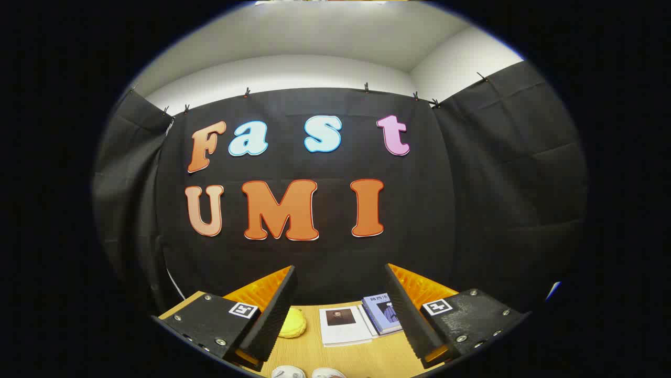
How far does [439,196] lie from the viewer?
789 mm

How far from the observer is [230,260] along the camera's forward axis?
622 millimetres

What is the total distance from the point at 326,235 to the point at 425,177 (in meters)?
0.579

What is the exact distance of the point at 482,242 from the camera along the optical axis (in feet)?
2.057

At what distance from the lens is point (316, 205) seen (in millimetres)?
704

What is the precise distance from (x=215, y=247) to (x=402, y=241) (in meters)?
0.882

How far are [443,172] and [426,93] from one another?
0.993m

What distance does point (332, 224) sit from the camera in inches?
27.58

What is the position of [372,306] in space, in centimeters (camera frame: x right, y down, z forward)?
(11.7, 45.4, 48.9)

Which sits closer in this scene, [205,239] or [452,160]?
[205,239]

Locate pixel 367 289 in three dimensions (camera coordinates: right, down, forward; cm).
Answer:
(12.4, 49.3, 67.6)

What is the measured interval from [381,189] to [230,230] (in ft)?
2.330

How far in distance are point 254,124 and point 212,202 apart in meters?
0.486

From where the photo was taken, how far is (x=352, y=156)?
75.6cm

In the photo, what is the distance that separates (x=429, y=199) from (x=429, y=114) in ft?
2.090

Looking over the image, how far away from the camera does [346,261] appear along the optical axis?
0.685m

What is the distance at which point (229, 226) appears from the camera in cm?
64.5

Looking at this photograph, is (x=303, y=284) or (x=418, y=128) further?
(x=418, y=128)

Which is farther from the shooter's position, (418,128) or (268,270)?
(418,128)

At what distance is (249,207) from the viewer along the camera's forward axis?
2.184 ft

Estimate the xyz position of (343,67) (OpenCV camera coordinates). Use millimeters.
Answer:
(25, -1294, 1109)
